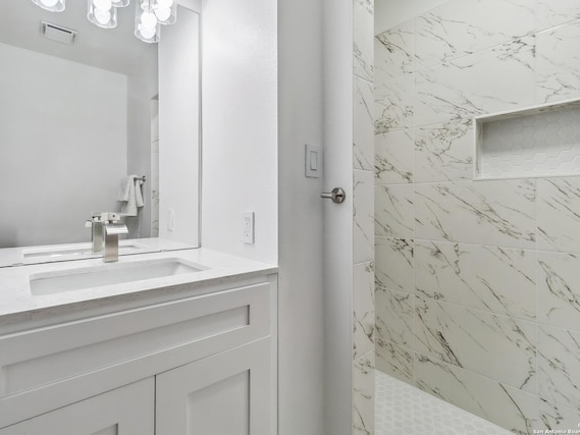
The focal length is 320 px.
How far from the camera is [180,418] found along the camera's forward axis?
2.74 ft

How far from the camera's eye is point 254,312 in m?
0.98

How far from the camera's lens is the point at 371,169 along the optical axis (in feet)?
3.82

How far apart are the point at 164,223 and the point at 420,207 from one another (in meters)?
1.42

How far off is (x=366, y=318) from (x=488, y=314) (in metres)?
0.88

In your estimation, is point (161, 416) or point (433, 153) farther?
point (433, 153)

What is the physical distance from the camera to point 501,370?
1.57m

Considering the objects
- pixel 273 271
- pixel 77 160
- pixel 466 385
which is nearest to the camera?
pixel 273 271

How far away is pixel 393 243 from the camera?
79.0 inches

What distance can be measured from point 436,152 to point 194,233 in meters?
1.39

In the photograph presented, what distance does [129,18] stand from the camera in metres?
1.37

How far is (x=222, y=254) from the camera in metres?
1.31

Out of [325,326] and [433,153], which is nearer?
[325,326]

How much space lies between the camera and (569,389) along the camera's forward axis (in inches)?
53.7

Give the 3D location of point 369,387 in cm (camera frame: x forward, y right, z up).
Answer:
(116, 29, -63)

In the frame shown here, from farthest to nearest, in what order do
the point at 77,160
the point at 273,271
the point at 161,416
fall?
1. the point at 77,160
2. the point at 273,271
3. the point at 161,416

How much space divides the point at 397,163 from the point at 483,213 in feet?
1.91

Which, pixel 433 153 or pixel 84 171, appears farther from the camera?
pixel 433 153

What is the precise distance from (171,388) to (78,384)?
214mm

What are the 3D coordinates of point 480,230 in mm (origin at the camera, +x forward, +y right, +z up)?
(1629, 994, -69)

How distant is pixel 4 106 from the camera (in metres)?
1.10

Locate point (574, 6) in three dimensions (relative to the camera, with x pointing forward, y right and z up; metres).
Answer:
(1.33, 1.21, 0.90)

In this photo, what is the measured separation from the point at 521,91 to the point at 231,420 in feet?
5.99
